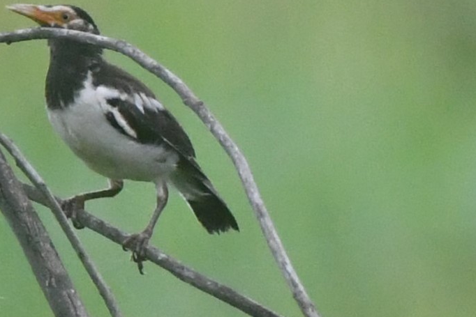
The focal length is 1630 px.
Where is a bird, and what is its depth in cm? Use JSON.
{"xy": [118, 129], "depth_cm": 129.2}
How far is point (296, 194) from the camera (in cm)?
138.8
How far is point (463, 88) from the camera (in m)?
1.42
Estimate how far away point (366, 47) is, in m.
1.43
